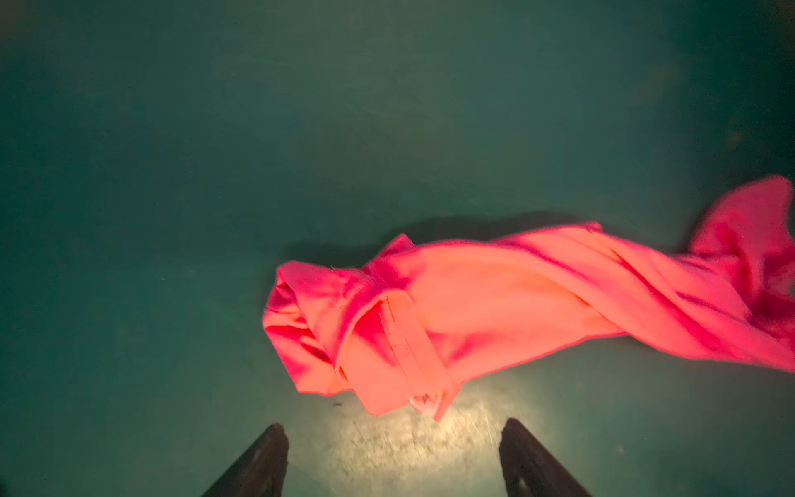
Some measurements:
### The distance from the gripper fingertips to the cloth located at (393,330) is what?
114 millimetres.

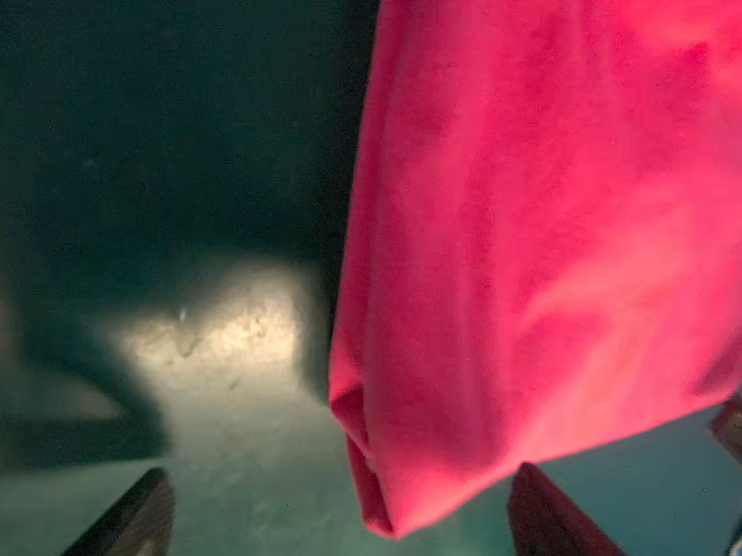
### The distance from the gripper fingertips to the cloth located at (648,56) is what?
121 millimetres.

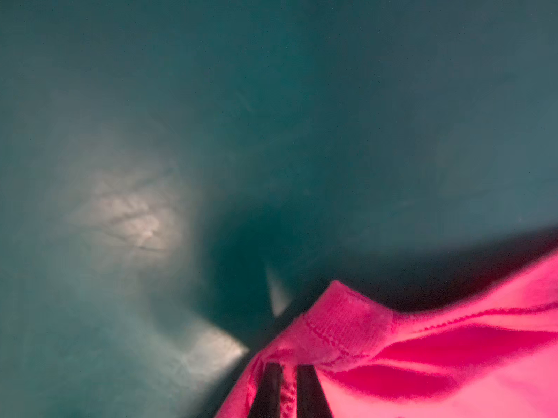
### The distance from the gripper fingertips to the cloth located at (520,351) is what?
103 millimetres.

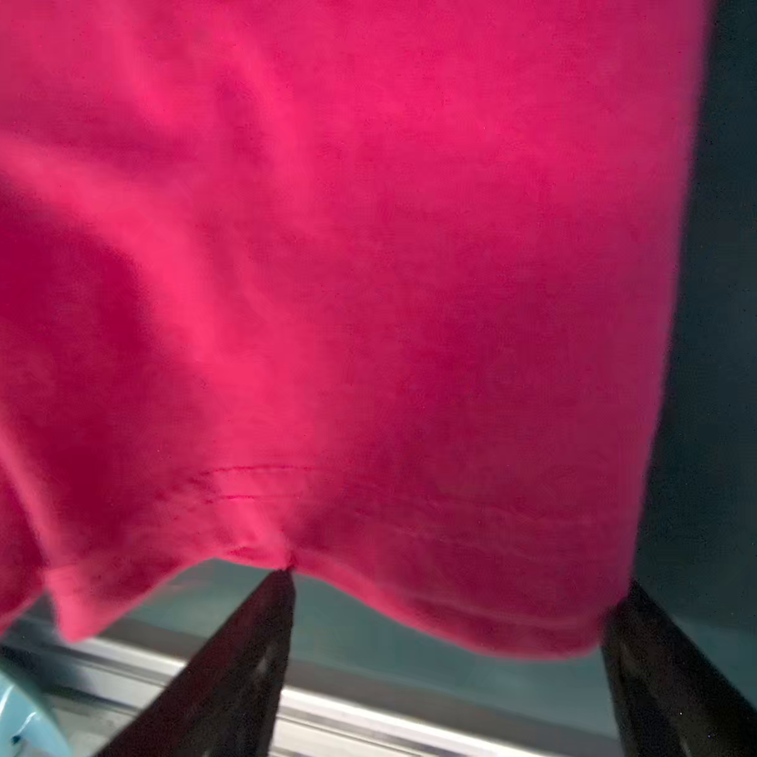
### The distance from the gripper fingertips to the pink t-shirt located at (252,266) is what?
75 millimetres.

